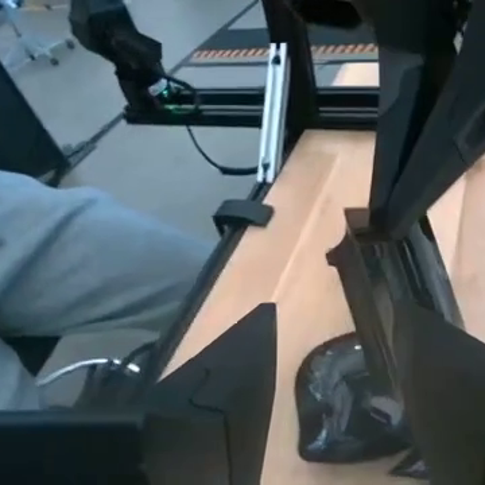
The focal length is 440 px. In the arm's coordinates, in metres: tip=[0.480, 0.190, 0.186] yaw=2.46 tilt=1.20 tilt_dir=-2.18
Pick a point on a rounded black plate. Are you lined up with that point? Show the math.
Rounded black plate: pixel (334, 391)
Spot straight below the gripper: below the image
Gap right in the image ~ -0.017 m
Gap up in the image ~ 0.070 m
Image right, in the arm's axes = (cos(yaw), sin(yaw)) = (cos(2.46), sin(2.46)) = (-0.777, 0.630)
Image up, in the arm's axes = (-sin(yaw), cos(yaw)) = (-0.630, -0.777)
Move = gap right * image right + gap up * image up = -0.017 * (-0.777, 0.630) + 0.070 * (-0.630, -0.777) = (-0.031, -0.065) m
New position = tip + move = (0.480, 0.190) + (-0.031, -0.065) = (0.449, 0.125) m
Length of the move = sqrt((-0.031)**2 + (-0.065)**2) = 0.072 m
Lined up (within 0.02 m)? 0.072 >= 0.02, so no
